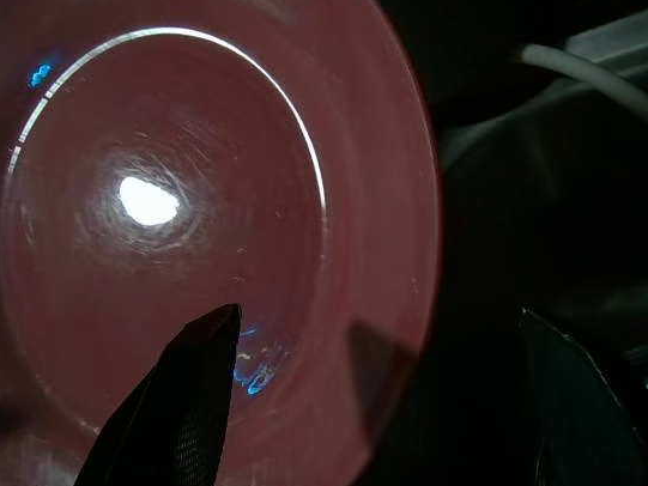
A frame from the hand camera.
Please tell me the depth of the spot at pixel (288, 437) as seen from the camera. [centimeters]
Looks like 13.3 centimeters.
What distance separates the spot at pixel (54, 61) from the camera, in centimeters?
Its depth is about 18.5 centimeters.
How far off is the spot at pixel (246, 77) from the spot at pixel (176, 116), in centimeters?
Roughly 2.8 centimeters in a straight line.
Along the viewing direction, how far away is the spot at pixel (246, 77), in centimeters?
Around 15.7 centimeters.
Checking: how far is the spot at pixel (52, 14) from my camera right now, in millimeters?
The depth is 176 millimeters.
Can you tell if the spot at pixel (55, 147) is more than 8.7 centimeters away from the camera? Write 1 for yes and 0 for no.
1
